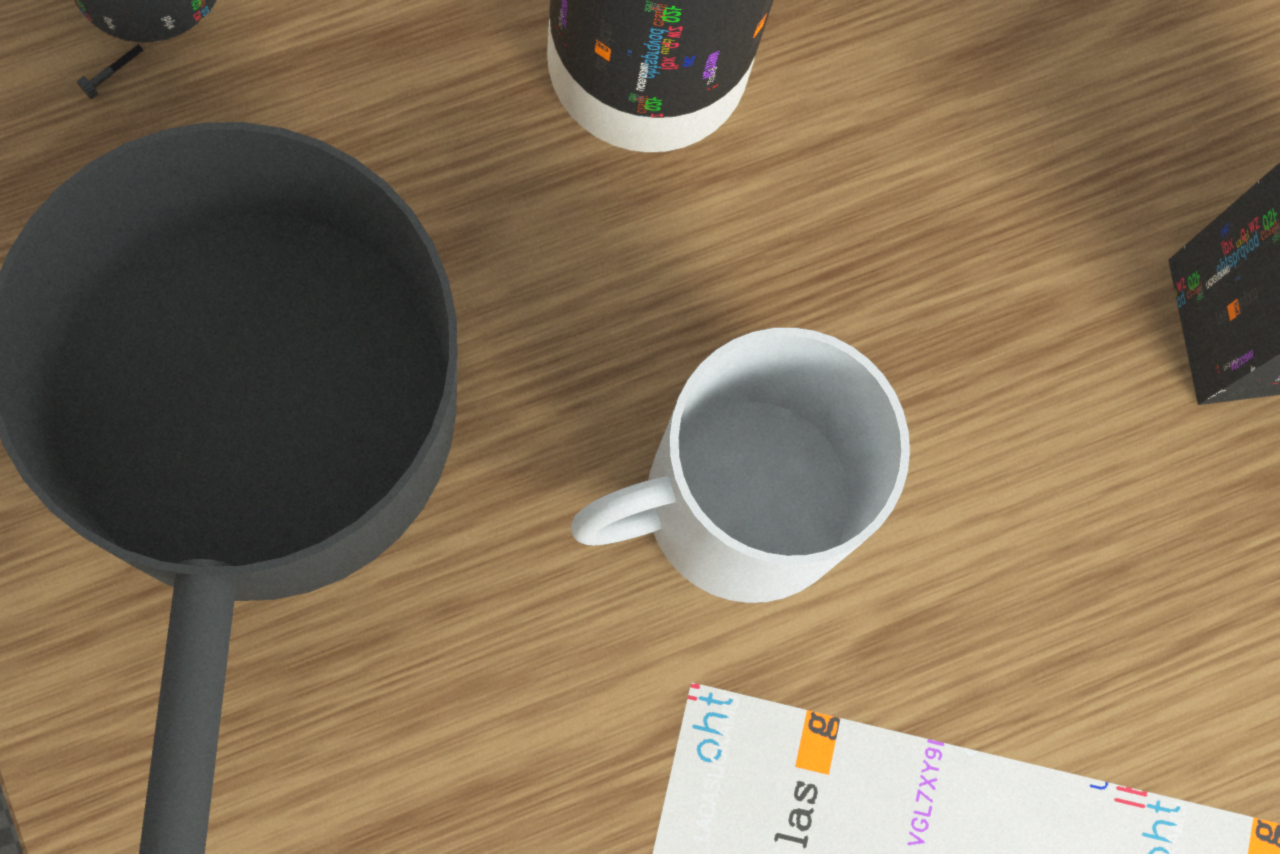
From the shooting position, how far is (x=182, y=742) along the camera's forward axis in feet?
2.152

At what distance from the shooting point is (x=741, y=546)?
0.679 metres

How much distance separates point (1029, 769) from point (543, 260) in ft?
0.952

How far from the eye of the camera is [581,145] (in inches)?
32.41

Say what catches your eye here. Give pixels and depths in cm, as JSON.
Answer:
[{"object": "mug", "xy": [766, 467], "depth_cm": 79.5}]

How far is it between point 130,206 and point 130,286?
0.161ft

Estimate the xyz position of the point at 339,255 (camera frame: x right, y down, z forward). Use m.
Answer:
(-0.125, -0.071, 0.801)

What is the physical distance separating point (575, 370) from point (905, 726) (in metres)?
0.199

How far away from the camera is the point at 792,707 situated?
77.9 cm

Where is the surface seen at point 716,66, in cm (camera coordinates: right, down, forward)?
(3.0, -14.0, 74.6)

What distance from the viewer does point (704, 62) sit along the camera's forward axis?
736 mm

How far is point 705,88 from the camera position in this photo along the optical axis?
765 mm

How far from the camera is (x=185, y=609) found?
0.675 m

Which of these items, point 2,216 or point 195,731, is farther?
point 2,216

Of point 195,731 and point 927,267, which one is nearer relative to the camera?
point 195,731

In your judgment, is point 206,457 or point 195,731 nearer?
point 195,731

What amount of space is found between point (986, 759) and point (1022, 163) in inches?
10.11

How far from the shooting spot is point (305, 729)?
2.505 ft
